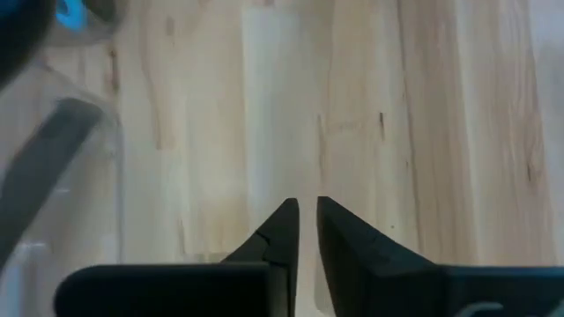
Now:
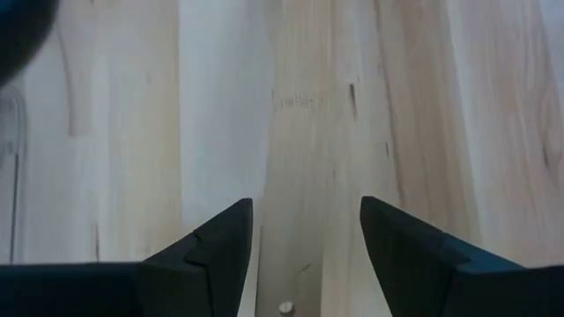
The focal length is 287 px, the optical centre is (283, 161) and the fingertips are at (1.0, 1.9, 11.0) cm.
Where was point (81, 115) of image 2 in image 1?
[166, 131]
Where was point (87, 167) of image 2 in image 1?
[172, 171]
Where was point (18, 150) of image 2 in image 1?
[118, 158]
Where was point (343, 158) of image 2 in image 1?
[372, 171]
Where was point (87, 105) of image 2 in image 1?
[170, 123]
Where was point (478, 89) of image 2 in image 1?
[480, 118]
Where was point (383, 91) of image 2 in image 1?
[406, 118]
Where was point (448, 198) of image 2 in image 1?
[452, 205]
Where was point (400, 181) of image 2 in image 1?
[416, 191]
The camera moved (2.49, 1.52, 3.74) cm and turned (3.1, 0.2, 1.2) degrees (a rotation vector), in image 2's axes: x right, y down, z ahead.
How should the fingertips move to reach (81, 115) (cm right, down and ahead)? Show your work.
Match in image 1: (166, 131)
Lens distortion: small
Corrected for the turn = (166, 131) rotated by (-3.1, -0.2, -1.2) degrees = (165, 149)
Shift in x = 165 - 81 = 84 px
Pixels from centre = 165 - 283 = -118 px
Depth = (focal length × move right - pixels from centre × move ahead) / shift = (287 × 2.49 - (-118) × 3.74) / 84 = (714.63 - (-441.32)) / 84 = 1155.95 / 84 = 13.8 cm
Right of the camera ≈ -9.9 cm
Down from the camera ≈ -2.2 cm
From the fingertips = (right, down, depth) - fingertips = (-9.9, -2.2, 13.8) - (1.0, 1.9, 11.0) = (-10.9, -4.1, 2.8) cm
Would the fingertips close on that exact spot? no
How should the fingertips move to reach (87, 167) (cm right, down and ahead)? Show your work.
Match in image 1: (172, 171)
Lens distortion: small
Corrected for the turn = (172, 171) rotated by (-3.1, -0.2, -1.2) degrees = (171, 189)
Shift in x = 171 - 87 = 84 px
Pixels from centre = 171 - 283 = -112 px
Depth = (focal length × move right - pixels from centre × move ahead) / shift = (287 × 2.49 - (-112) × 3.74) / 84 = (714.63 - (-418.88)) / 84 = 1133.51 / 84 = 13.5 cm
Right of the camera ≈ -9.4 cm
Down from the camera ≈ 0.3 cm
From the fingertips = (right, down, depth) - fingertips = (-9.4, 0.3, 13.5) - (1.0, 1.9, 11.0) = (-10.4, -1.6, 2.5) cm
Would the fingertips close on that exact spot? no
